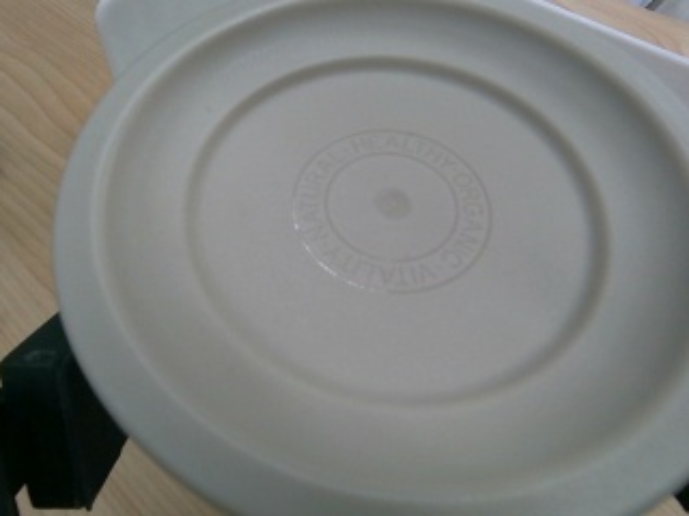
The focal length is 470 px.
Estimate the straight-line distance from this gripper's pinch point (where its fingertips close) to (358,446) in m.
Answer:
0.056

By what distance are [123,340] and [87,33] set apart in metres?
0.342

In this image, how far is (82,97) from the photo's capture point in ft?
0.907

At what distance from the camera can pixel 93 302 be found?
2.43 inches

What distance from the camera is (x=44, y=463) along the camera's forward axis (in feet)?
0.212

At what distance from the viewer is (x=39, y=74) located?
0.940 ft

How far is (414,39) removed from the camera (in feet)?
0.300

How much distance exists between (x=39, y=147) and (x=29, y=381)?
0.242 m

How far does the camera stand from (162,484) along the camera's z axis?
0.161 meters

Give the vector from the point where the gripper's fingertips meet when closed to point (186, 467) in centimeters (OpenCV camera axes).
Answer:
(-2.1, 1.8, -5.9)

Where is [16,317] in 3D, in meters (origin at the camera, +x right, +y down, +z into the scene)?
(-0.142, 0.026, 0.194)

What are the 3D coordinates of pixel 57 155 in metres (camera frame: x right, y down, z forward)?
(-0.158, -0.056, 0.248)

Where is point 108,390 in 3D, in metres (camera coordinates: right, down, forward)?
(-0.030, 0.017, 0.057)

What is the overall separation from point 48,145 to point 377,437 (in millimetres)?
271

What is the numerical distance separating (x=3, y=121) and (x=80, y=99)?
1.74 inches

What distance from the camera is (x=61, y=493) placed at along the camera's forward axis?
6.6 cm

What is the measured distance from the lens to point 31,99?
27.3cm

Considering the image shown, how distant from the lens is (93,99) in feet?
0.903
